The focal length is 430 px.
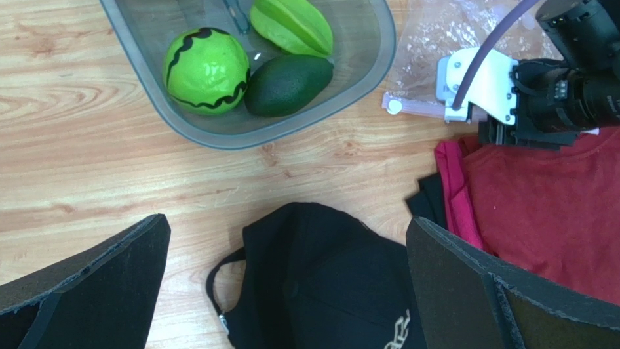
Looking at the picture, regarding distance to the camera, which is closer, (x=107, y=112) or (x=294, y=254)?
(x=294, y=254)

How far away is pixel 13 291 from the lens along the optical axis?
0.080 m

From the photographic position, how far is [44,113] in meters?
0.414

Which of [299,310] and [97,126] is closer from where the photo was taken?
[299,310]

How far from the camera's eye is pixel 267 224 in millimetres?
412

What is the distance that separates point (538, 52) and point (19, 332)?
578 mm

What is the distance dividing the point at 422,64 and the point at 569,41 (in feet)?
0.697

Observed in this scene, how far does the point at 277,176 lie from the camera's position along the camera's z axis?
46.0cm

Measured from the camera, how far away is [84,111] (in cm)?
42.3

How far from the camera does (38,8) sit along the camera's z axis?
0.424 m

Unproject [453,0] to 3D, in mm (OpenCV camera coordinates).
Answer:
(179, -217, 538)

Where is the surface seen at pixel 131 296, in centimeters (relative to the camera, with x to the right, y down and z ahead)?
(-4.9, 3.3, 11.3)

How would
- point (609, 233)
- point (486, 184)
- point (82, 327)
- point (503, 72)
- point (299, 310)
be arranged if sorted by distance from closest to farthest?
point (82, 327) < point (299, 310) < point (503, 72) < point (486, 184) < point (609, 233)

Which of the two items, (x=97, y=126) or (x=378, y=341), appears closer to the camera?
(x=378, y=341)

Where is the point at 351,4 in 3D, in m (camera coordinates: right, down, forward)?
(0.049, -0.202, 0.507)

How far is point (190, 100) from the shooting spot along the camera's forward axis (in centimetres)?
38.7

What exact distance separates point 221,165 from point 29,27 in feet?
0.793

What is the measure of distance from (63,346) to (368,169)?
423 millimetres

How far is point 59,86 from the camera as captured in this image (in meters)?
0.420

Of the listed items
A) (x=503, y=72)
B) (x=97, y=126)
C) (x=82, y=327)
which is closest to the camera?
(x=82, y=327)

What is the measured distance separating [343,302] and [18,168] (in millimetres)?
338

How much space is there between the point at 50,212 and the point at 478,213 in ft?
1.433

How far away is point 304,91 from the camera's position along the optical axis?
0.428m
